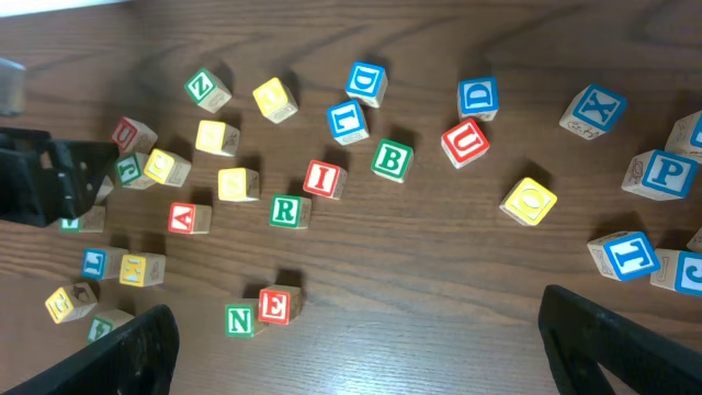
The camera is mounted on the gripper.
1. Interpolating halfway from the cube seen at [528, 203] toward the yellow block seen at [269, 93], is the new point to the left or right of where you started?
A) right
B) left
B
2. Looking from the camera, on which side of the yellow block seen at [269, 93] would you find the cube seen at [528, 203], right or left?
A) right
B) left
A
